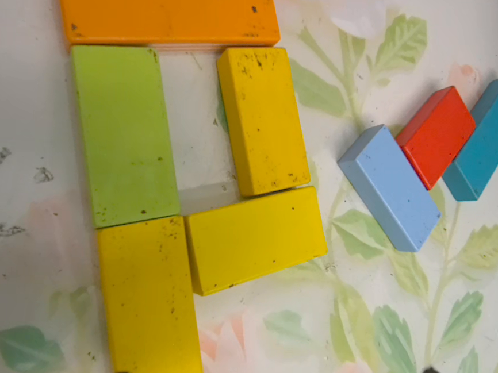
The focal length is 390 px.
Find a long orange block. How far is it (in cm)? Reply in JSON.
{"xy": [167, 3], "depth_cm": 15.2}
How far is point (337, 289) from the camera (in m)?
0.194
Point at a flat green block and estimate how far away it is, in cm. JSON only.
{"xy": [126, 135], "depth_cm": 13.8}
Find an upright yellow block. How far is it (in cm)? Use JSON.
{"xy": [262, 120], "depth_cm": 16.6}
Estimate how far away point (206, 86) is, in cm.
17.1
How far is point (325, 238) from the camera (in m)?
0.175
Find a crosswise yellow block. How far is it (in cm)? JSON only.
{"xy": [256, 240], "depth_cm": 15.9}
